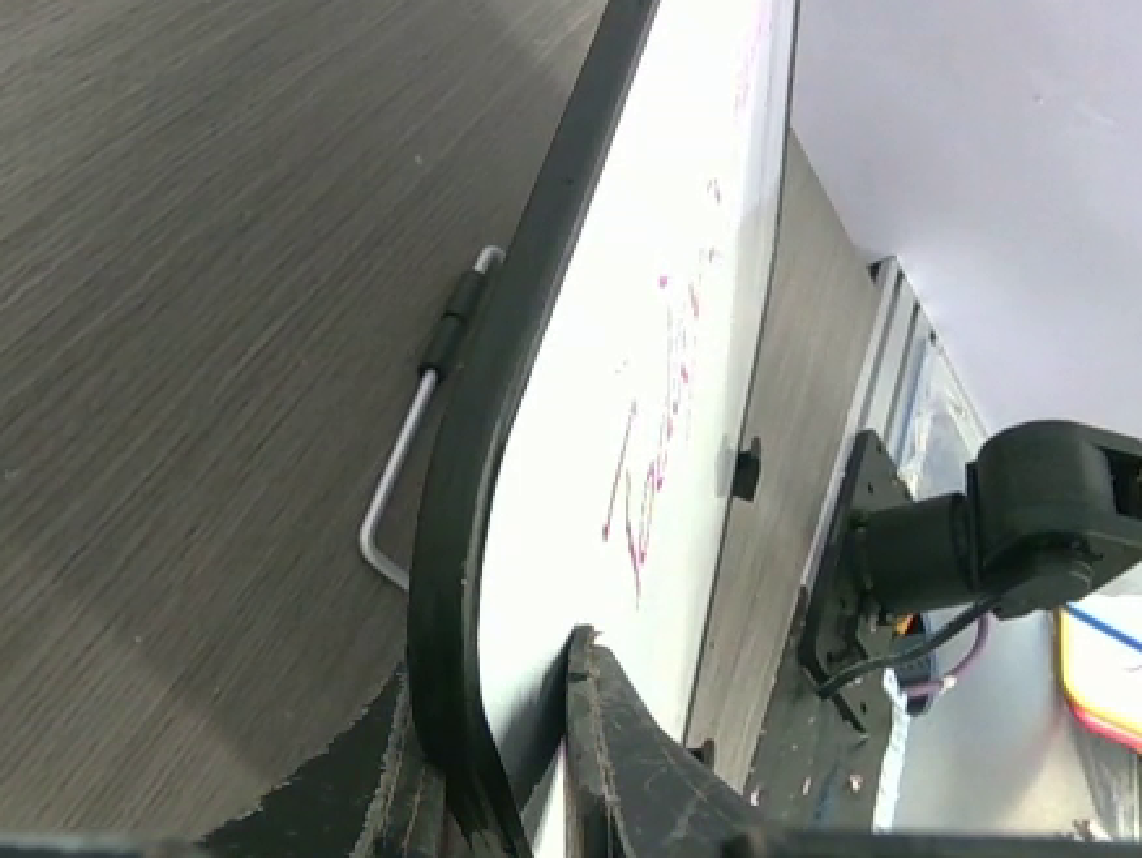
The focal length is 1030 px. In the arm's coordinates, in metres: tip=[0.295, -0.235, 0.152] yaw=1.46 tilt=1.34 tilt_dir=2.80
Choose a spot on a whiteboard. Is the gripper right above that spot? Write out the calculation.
Whiteboard: pixel (611, 496)
Spot straight below the gripper: (87, 769)
Offset right in the image ≈ 0.014 m
Offset up in the image ≈ 0.028 m
Image right, in the arm's axes = (cos(yaw), sin(yaw)) = (cos(1.46), sin(1.46)) = (0.111, 0.994)
Image up, in the arm's axes = (-sin(yaw), cos(yaw)) = (-0.994, 0.111)
Move = offset right * image right + offset up * image up = 0.014 * (0.111, 0.994) + 0.028 * (-0.994, 0.111) = (-0.026, 0.017) m
Goal = tip + move = (0.295, -0.235) + (-0.026, 0.017) = (0.269, -0.218) m
Distance to move = sqrt((-0.026)^2 + 0.017^2) = 0.031 m
Lined up (within 0.02 m)? 0.031 >= 0.02, so no
